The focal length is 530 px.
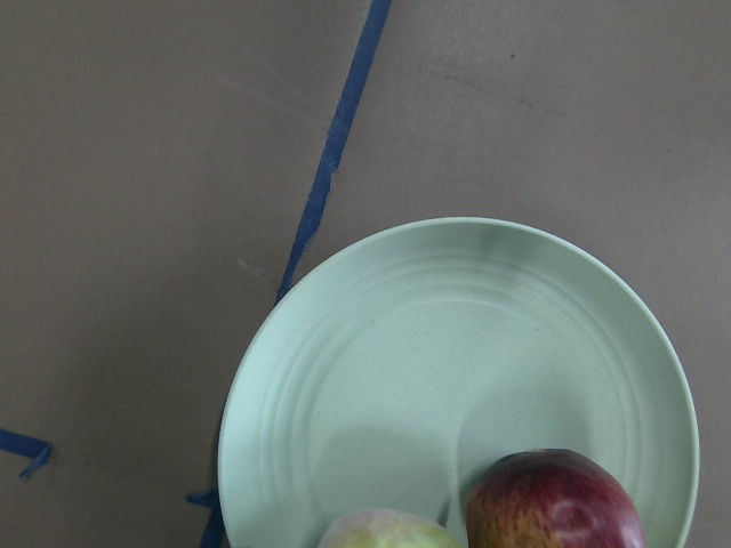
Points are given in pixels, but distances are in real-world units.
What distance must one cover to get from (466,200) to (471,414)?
0.11 metres

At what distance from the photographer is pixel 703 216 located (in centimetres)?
29.3

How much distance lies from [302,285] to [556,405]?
14.6 cm

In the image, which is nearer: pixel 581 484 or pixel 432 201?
pixel 581 484

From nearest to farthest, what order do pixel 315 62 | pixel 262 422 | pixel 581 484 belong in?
pixel 581 484 < pixel 262 422 < pixel 315 62

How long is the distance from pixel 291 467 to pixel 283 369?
0.05 metres

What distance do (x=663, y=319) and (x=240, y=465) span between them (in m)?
0.23

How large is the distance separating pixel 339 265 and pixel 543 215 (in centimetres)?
11.7

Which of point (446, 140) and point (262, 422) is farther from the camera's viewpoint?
point (446, 140)

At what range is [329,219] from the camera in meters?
0.28

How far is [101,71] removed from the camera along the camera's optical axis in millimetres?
273

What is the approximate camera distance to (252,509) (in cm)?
25.3

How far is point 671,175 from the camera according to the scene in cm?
29.3

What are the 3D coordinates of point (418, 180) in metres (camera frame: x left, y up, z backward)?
(-0.028, 0.049, -0.283)

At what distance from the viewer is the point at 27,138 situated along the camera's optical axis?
26.8cm

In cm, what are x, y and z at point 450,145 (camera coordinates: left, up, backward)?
(-4.5, 6.9, -28.5)

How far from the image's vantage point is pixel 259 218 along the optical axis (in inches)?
10.88

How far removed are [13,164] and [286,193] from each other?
138 millimetres

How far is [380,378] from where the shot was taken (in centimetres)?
27.0

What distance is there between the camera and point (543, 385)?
0.28 meters

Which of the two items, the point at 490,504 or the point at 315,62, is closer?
the point at 490,504

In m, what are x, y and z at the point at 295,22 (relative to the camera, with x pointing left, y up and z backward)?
(0.038, 0.133, -0.281)

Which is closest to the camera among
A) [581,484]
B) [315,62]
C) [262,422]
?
[581,484]
